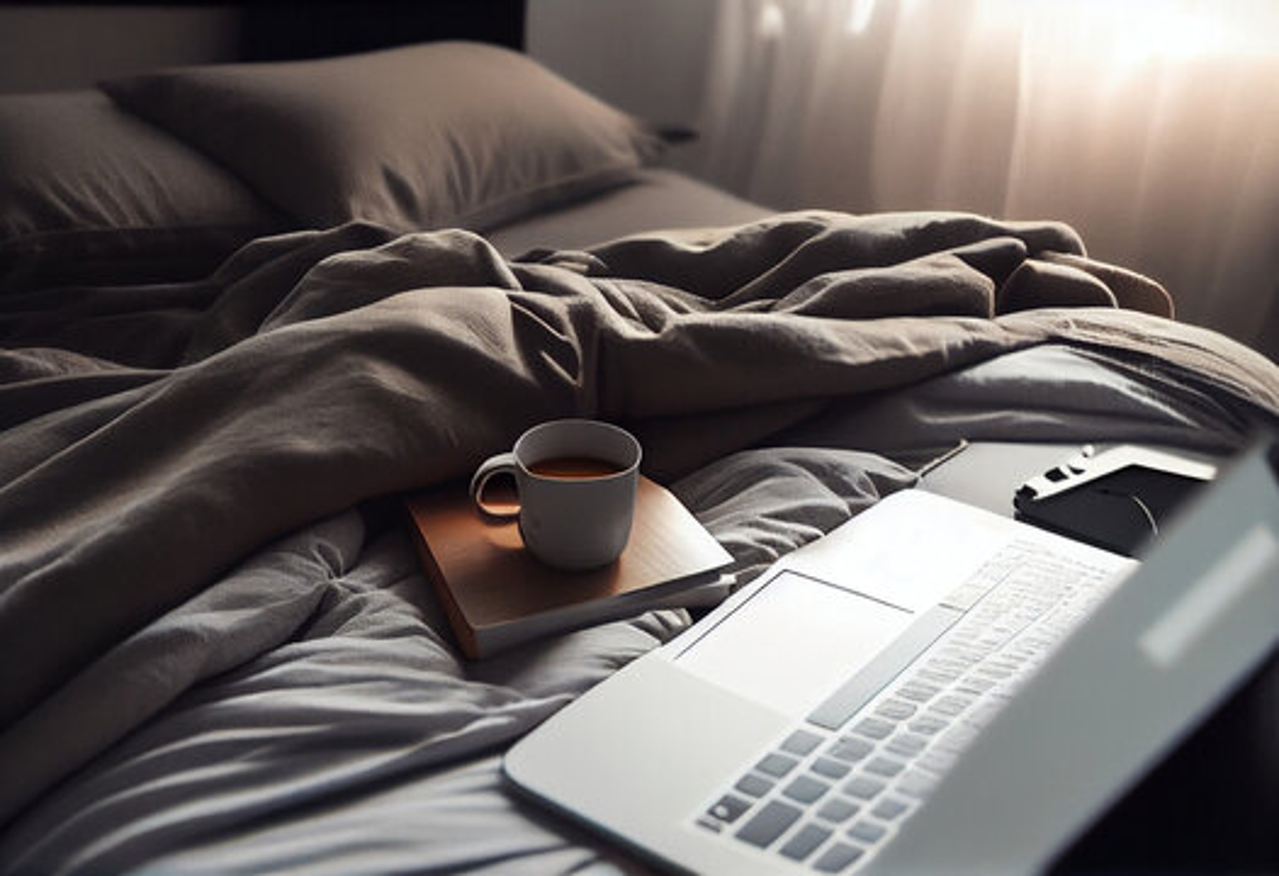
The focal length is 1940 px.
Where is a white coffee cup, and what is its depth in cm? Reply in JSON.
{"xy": [570, 490], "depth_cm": 110.2}
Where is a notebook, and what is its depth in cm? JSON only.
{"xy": [548, 594], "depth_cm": 111.5}
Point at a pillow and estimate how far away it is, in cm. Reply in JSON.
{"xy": [399, 135], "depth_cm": 196.3}
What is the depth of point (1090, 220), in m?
2.376
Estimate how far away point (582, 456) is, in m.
1.181
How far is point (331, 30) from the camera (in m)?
2.460
